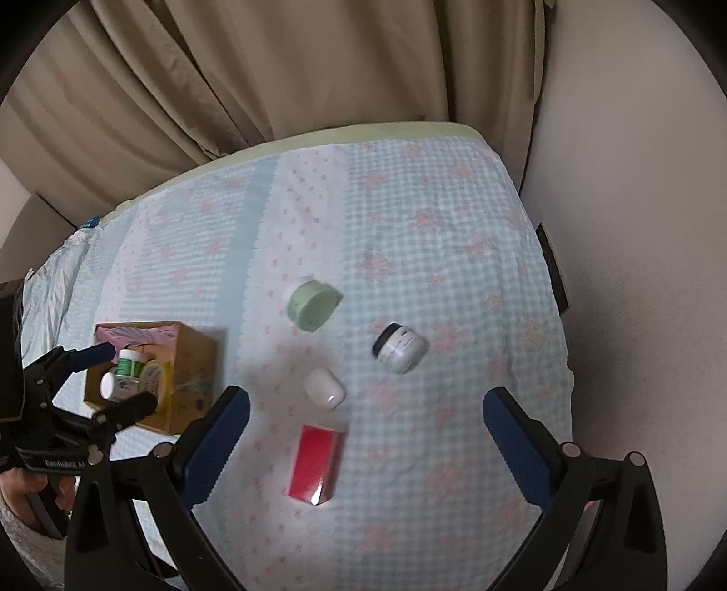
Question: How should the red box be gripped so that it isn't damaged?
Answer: Gently, by its sides

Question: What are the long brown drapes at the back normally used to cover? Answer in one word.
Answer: Windows

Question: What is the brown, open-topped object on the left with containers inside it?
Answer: It is an open cardboard box.

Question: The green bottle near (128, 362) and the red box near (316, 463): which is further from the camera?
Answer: The green bottle.

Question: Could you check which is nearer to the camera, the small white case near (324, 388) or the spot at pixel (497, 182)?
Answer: The small white case near (324, 388).

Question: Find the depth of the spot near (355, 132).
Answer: 56.2 centimeters.

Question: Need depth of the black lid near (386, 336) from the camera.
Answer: 33.2 centimeters.

